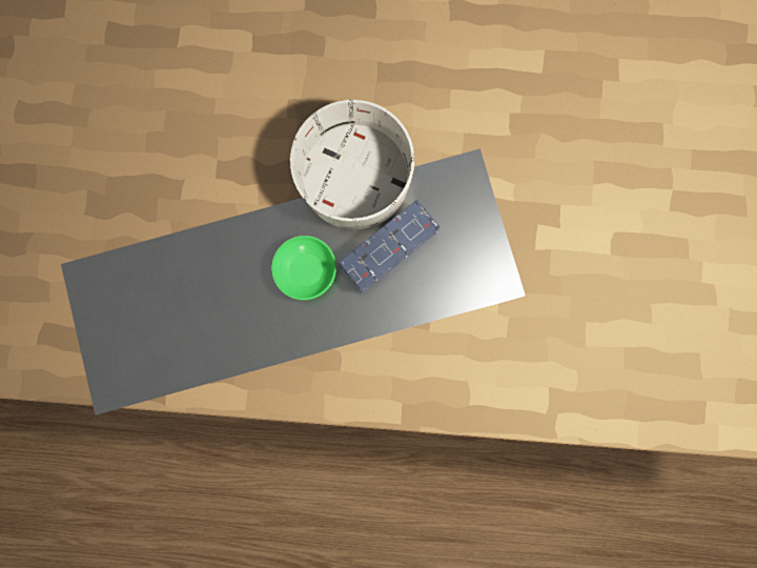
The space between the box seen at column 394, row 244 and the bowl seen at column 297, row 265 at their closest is 0.5 centimetres.
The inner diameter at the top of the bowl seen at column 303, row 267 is 8.6 centimetres.
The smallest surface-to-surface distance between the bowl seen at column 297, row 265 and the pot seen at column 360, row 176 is 2.9 centimetres.
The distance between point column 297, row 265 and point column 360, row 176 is 16.0 centimetres.
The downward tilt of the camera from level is 84°.
